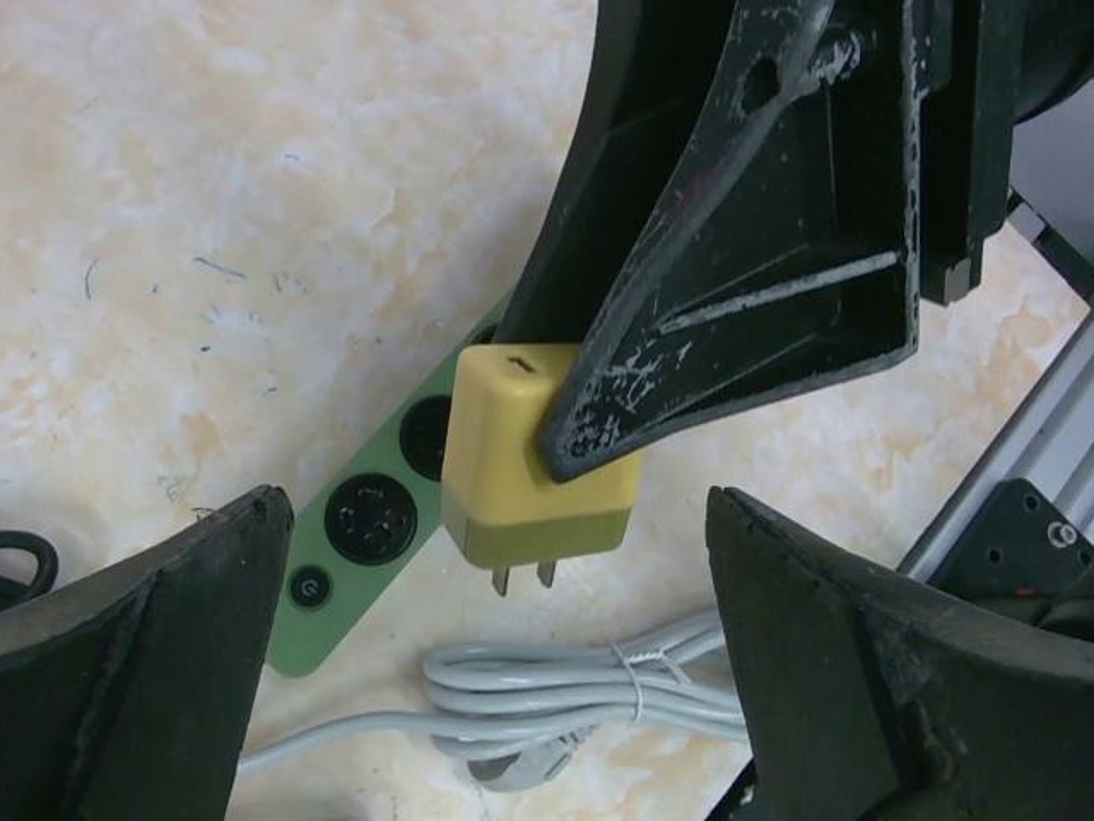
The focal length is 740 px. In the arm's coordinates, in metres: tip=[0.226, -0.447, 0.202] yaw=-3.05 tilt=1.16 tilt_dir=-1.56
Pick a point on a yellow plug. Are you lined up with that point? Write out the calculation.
Yellow plug: at (522, 520)
Where the gripper would land if lowered straight down: (489, 511)
Gap right in the picture: about 0.008 m
Gap up in the picture: about -0.002 m
Picture right, in the arm's axes = (cos(yaw), sin(yaw)) = (cos(-3.05), sin(-3.05)) = (-0.996, -0.091)
Picture up, in the arm's axes = (-sin(yaw), cos(yaw)) = (0.091, -0.996)
Move = gap right * picture right + gap up * picture up = 0.008 * (-0.996, -0.091) + (-0.002) * (0.091, -0.996) = (-0.008, 0.001) m
Target = tip + move = (0.226, -0.447) + (-0.008, 0.001) = (0.218, -0.446) m
Length of the move = sqrt((-0.008)^2 + 0.001^2) = 0.008 m
Lined up (within 0.02 m)? 0.008 < 0.02, so yes
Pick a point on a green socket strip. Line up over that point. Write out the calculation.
Green socket strip: at (364, 525)
Where the gripper would land if lowered straight down: (489, 511)
Gap right in the picture: about -0.023 m
Gap up in the picture: about 0.015 m
Picture right, in the arm's axes = (cos(yaw), sin(yaw)) = (cos(-3.05), sin(-3.05)) = (-0.996, -0.091)
Picture up, in the arm's axes = (-sin(yaw), cos(yaw)) = (0.091, -0.996)
Move = gap right * picture right + gap up * picture up = -0.023 * (-0.996, -0.091) + 0.015 * (0.091, -0.996) = (0.024, -0.013) m
Target = tip + move = (0.226, -0.447) + (0.024, -0.013) = (0.250, -0.460) m
Length of the move = sqrt(0.024^2 + (-0.013)^2) = 0.027 m
Lined up already (within 0.02 m)? 0.027 >= 0.02, so no
